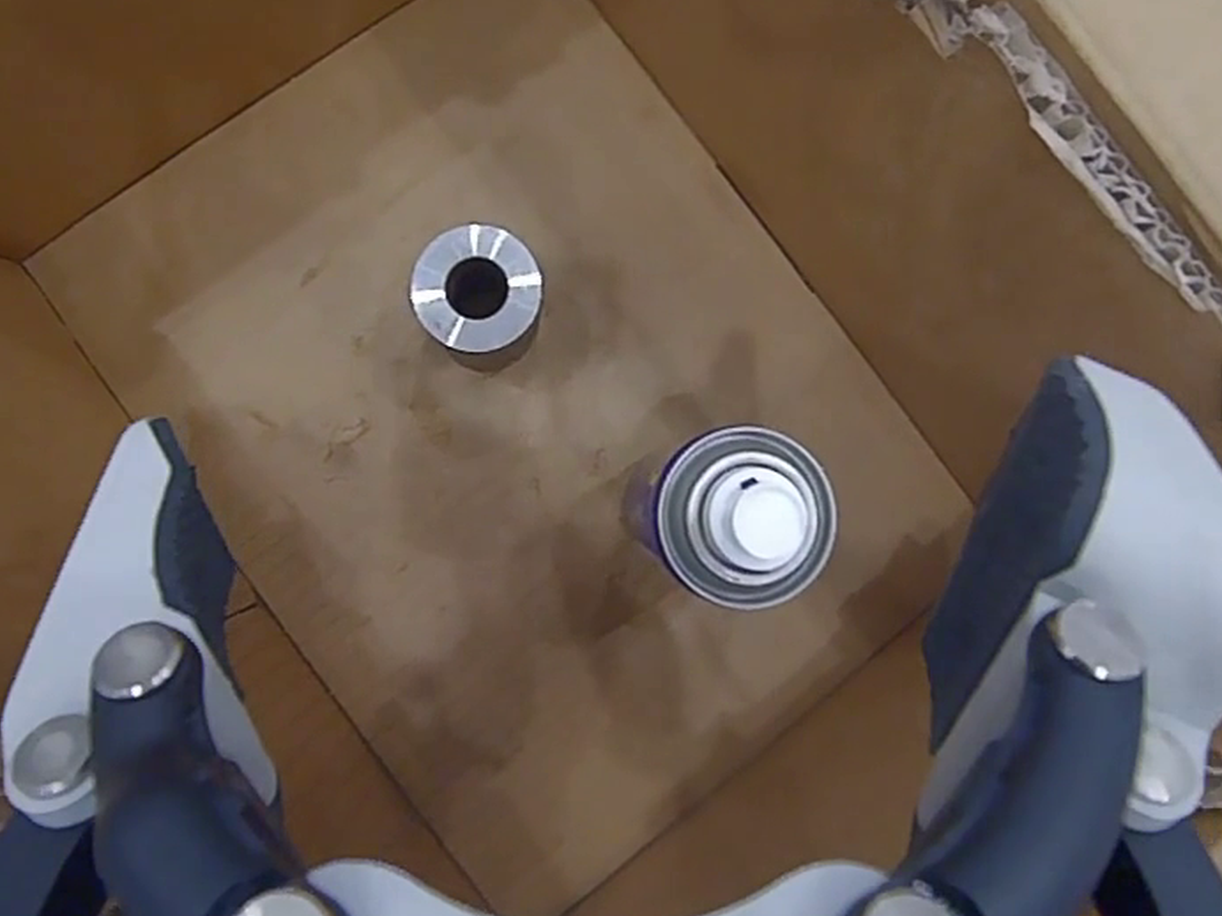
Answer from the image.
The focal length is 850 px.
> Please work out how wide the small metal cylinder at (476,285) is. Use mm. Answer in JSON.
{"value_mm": 42}
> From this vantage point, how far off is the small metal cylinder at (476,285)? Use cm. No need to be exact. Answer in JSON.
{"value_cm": 26}
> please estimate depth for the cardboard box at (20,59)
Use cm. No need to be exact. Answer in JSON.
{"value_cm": 21}
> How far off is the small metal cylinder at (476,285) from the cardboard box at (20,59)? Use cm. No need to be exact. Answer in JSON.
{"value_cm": 13}
